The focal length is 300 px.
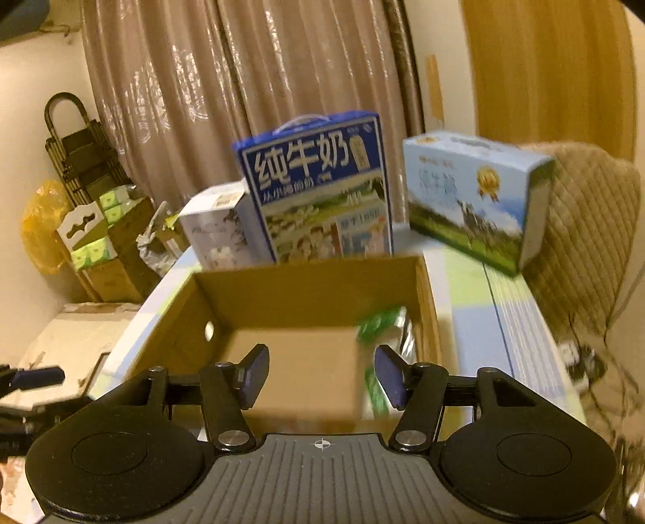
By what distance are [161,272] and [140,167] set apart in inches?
37.22

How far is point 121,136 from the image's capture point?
148.5 centimetres

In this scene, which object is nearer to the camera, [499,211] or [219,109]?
[499,211]

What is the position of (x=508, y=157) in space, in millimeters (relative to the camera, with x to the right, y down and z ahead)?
(297, -193, 385)

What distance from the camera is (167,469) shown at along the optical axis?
0.043 metres

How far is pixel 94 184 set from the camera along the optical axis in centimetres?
142.6

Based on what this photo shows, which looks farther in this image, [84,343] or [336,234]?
[84,343]

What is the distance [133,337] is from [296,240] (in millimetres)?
402

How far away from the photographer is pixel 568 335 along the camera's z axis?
0.593 m

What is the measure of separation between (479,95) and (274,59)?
42.90 inches

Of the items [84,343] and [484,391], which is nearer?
[484,391]

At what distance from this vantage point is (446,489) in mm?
41

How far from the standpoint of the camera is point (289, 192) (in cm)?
43.2

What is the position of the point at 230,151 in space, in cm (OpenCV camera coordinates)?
(-49.7, -69.7, 149.2)

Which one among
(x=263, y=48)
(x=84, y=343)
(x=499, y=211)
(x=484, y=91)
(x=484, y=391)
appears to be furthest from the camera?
(x=263, y=48)

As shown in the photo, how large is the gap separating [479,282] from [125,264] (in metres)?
1.265

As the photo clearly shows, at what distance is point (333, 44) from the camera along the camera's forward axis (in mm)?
1052

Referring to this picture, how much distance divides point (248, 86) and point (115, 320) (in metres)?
1.234

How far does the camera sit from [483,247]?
483 millimetres

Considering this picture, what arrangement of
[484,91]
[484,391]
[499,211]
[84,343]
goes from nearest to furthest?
[484,391] < [499,211] < [484,91] < [84,343]

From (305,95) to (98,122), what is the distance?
1450 millimetres

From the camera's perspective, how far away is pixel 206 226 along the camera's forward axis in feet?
1.687

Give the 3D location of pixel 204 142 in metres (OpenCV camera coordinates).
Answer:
(-0.638, -0.748, 1.442)
